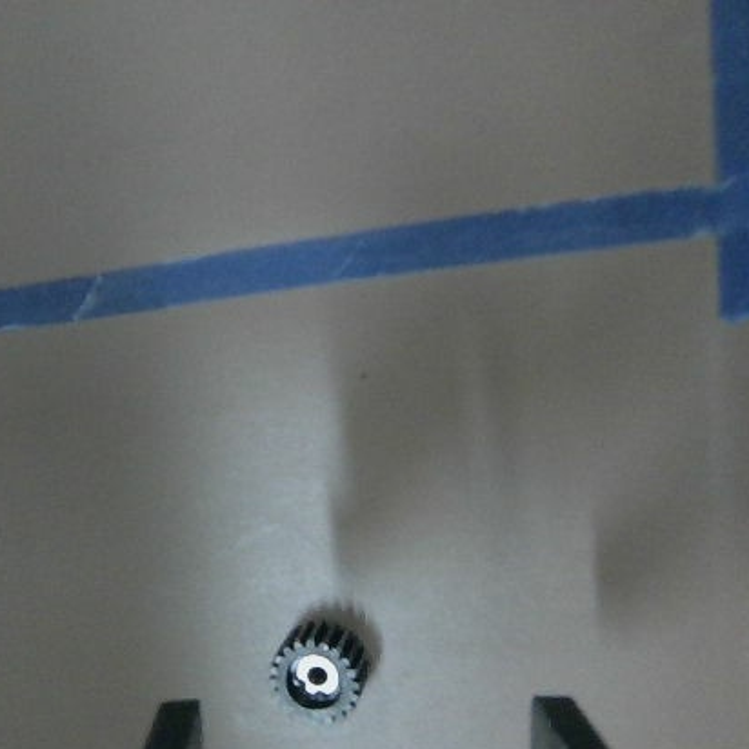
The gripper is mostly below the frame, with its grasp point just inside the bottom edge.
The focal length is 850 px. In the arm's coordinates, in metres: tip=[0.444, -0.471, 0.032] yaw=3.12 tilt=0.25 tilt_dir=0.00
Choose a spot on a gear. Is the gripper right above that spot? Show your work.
Gear: pixel (320, 662)
Going straight down, the gripper lands at: (393, 664)
Error right in the picture ≈ -0.016 m
Error up in the picture ≈ 0.000 m
Picture right, in the arm's axes = (cos(yaw), sin(yaw)) = (cos(3.12), sin(3.12)) = (-1.000, 0.022)
Picture up, in the arm's axes = (-sin(yaw), cos(yaw)) = (-0.022, -1.000)
Move = error right · picture right + error up · picture up = -0.016 · (-1.000, 0.022) + 0.000 · (-0.022, -1.000) = (0.016, 0.000) m
Goal = tip + move = (0.444, -0.471) + (0.016, 0.000) = (0.460, -0.471) m
Length of the move = √(0.016² + 0.000²) = 0.016 m
Lined up (within 0.02 m)? 0.016 < 0.02, so yes
